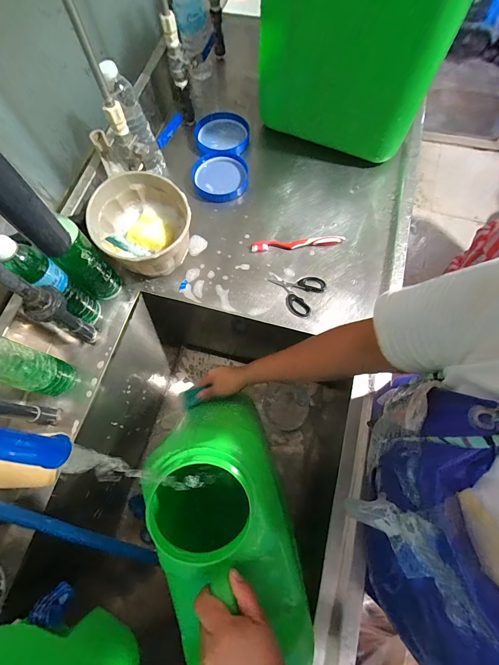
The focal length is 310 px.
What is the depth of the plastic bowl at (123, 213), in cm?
56.9
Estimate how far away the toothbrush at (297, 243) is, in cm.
61.4
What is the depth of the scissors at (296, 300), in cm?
58.9
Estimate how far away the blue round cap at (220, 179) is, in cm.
67.0
